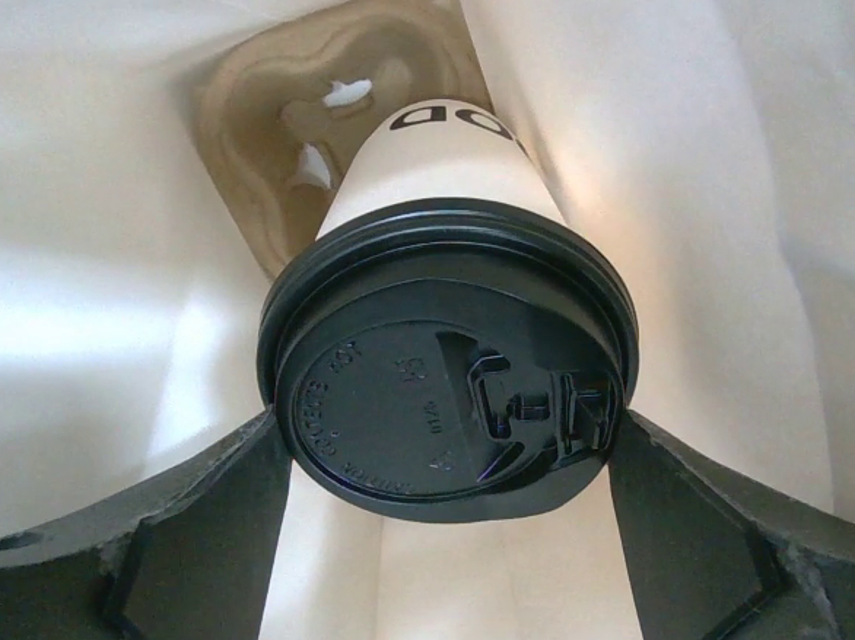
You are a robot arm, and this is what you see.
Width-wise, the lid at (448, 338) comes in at 3.3 in.
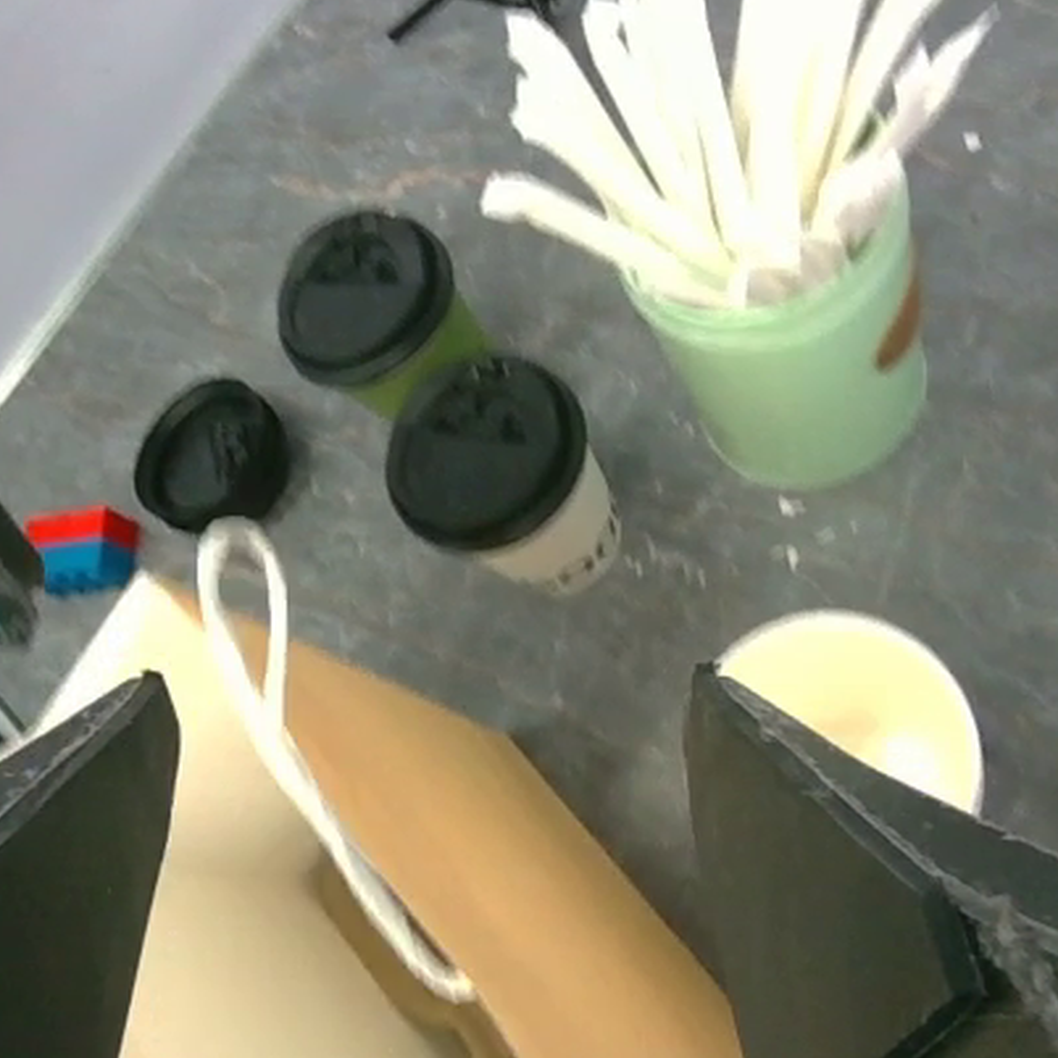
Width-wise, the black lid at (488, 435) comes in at 3.4 in.
